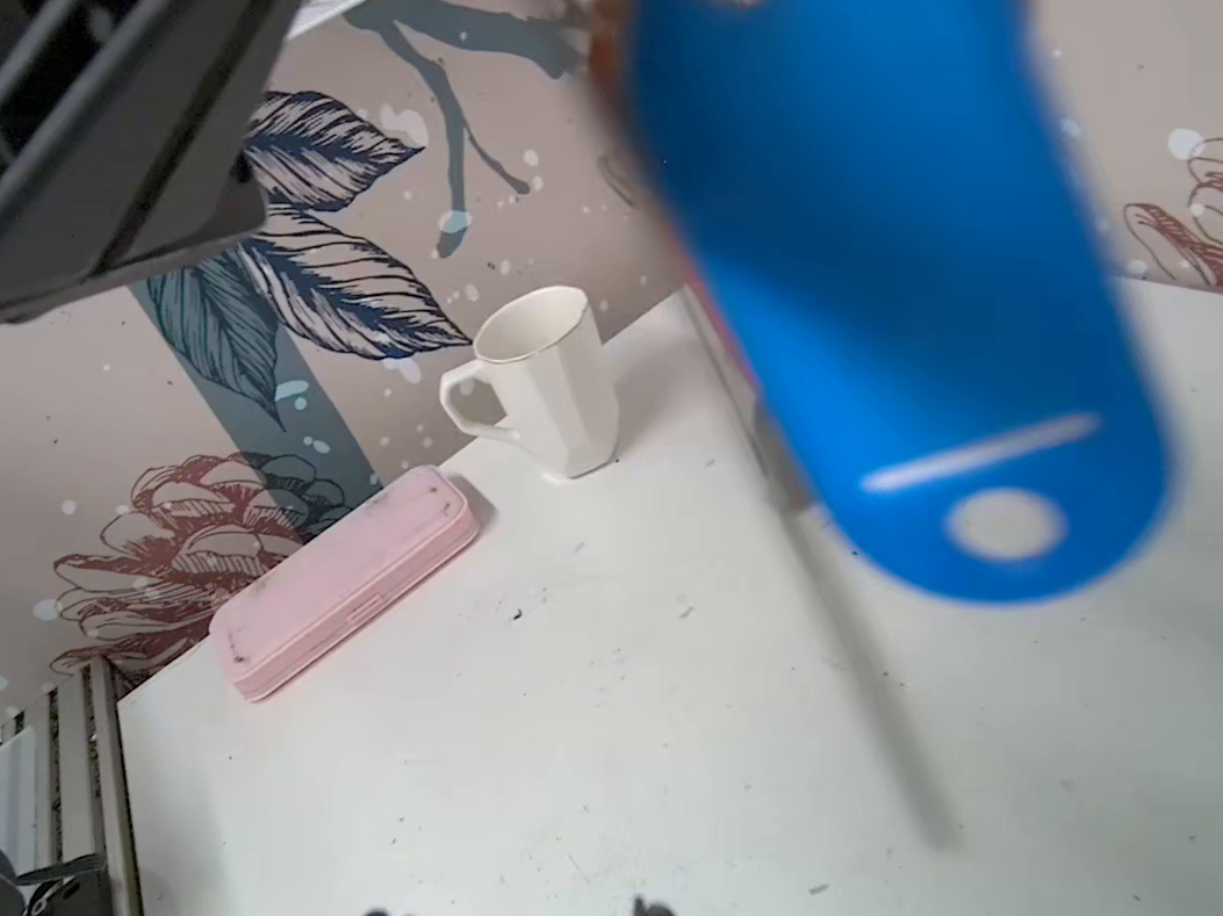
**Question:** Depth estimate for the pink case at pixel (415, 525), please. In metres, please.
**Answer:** roughly 0.566 metres

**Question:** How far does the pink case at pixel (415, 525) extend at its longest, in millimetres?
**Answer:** roughly 200 millimetres

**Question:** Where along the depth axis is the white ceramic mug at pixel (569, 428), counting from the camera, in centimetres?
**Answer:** roughly 55.0 centimetres

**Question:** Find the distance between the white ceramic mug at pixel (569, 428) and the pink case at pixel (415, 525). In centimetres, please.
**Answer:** roughly 12.9 centimetres

